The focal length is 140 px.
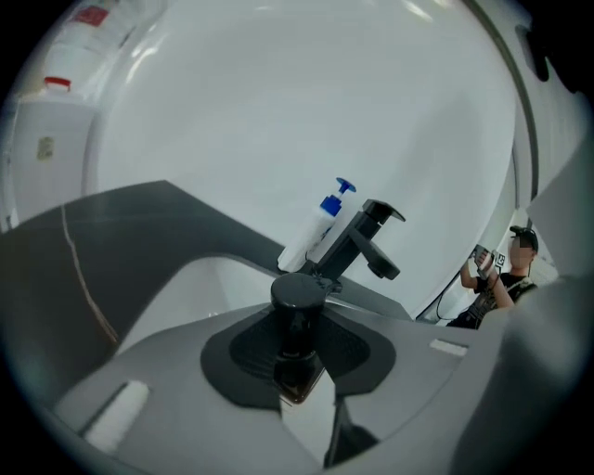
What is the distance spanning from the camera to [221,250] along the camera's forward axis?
0.20 metres

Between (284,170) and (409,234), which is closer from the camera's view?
(284,170)

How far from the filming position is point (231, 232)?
0.24m

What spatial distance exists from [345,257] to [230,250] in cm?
19.8

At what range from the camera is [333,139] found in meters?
0.23

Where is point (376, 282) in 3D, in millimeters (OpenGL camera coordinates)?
(237, -138, -379)

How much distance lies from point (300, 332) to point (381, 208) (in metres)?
0.20

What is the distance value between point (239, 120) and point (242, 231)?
0.21 metres

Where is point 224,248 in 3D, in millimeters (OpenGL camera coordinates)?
(-114, -18, -204)

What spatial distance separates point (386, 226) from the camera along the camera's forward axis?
310 millimetres

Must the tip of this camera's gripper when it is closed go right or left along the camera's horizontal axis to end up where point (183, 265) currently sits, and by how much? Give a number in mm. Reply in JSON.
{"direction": "left", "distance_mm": 145}

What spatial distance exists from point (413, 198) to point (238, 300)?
0.44 metres

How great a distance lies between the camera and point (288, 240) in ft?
0.99

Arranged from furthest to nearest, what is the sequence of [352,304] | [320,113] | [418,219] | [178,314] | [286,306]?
[418,219] → [352,304] → [320,113] → [178,314] → [286,306]

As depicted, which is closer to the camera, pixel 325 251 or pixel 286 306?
pixel 286 306

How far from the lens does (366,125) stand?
217mm

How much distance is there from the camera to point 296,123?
8.40 inches

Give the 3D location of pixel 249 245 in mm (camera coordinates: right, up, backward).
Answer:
(-86, -16, -243)

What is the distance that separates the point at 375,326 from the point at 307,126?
29.4 centimetres

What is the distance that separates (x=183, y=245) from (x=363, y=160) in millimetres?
342

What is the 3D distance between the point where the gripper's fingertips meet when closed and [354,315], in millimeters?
44

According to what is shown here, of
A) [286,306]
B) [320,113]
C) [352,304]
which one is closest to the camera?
[286,306]

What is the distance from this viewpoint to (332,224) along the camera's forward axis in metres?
0.21

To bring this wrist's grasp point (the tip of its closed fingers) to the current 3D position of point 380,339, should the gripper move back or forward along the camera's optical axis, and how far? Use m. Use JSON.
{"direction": "back", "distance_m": 0.059}

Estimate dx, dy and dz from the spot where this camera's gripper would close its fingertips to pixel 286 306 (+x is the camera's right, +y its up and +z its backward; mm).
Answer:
(-15, 9, 26)

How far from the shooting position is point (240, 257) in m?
0.21
